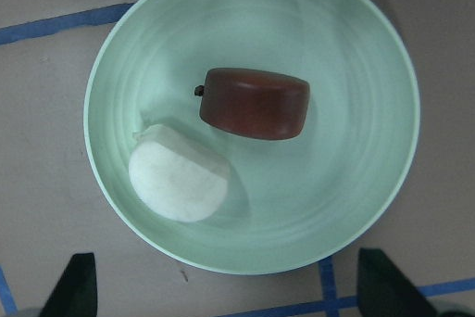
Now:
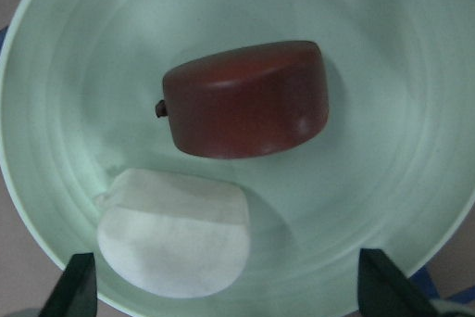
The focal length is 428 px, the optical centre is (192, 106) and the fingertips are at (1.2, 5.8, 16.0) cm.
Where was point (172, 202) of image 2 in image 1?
[186, 151]
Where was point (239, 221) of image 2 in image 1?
[224, 176]
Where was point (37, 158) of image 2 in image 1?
[104, 95]
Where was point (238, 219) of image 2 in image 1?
[224, 175]
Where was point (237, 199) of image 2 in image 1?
[225, 166]
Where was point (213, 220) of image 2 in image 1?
[209, 170]
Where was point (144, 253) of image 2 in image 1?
[158, 176]
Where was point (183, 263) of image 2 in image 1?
[180, 192]
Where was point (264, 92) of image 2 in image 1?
[269, 98]
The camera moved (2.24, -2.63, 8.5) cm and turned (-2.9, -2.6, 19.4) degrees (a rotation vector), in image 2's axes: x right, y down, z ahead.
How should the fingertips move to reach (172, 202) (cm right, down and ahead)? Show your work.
Match in image 1: (186, 151)
Lens distortion: small
Corrected for the turn = (186, 151) rotated by (2.9, 2.6, -19.4) degrees = (217, 126)
Disparity in y = 126 - 202 = -76 px
Pixels from centre = 126 - 106 = 20 px
Depth = (focal length * move down - pixels from centre * move ahead) / disparity = (428 * (-2.63) - 20 * 8.5) / (-76) = (-1125.64 - 170) / (-76) = -1295.64 / (-76) = 17.0 cm
Right of the camera = (x - centre x) * depth / focal length = (172 - 192) * 17.0 / 428 = -0.8 cm
Down from the camera = (y - centre y) * depth / focal length = (202 - 106) * 17.0 / 428 = 3.8 cm
From the fingertips = (right, down, depth) - fingertips = (-0.8, 3.8, 17.0) - (1.2, 5.8, 16.0) = (-2.0, -2.0, 1.0) cm
Would closing now pinch that exact spot? no
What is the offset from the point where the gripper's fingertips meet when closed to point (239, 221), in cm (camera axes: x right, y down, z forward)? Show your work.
Match in image 1: (224, 176)
Lens distortion: small
Corrected for the turn = (224, 176) rotated by (2.9, 2.6, -19.4) degrees = (261, 137)
Disparity in y = 137 - 221 = -84 px
Pixels from centre = 137 - 106 = 31 px
Depth = (focal length * move down - pixels from centre * move ahead) / disparity = (428 * (-2.63) - 31 * 8.5) / (-84) = (-1125.64 - 263.5) / (-84) = -1389.14 / (-84) = 16.5 cm
Right of the camera = (x - centre x) * depth / focal length = (239 - 192) * 16.5 / 428 = 1.8 cm
Down from the camera = (y - centre y) * depth / focal length = (221 - 106) * 16.5 / 428 = 4.4 cm
From the fingertips = (right, down, depth) - fingertips = (1.8, 4.4, 16.5) - (1.2, 5.8, 16.0) = (0.6, -1.4, 0.5) cm
Would closing now pinch that exact spot? maybe
